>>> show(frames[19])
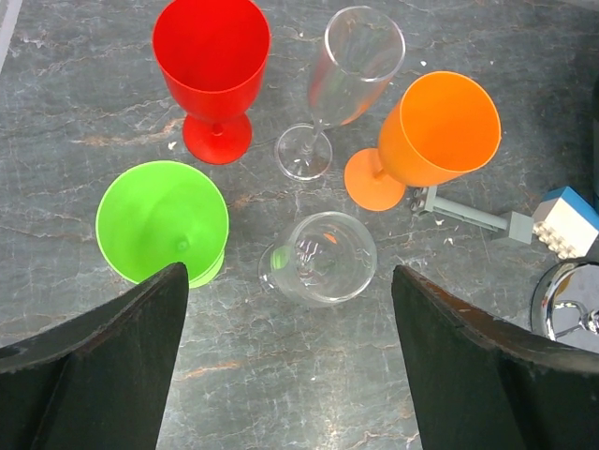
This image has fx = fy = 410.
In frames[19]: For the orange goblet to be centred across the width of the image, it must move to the left.
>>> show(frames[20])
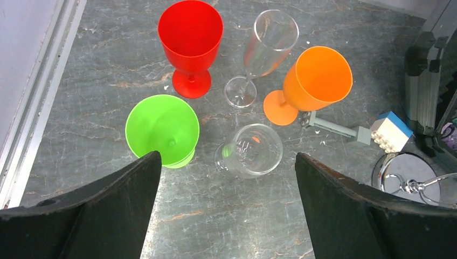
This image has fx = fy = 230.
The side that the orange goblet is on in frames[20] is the right.
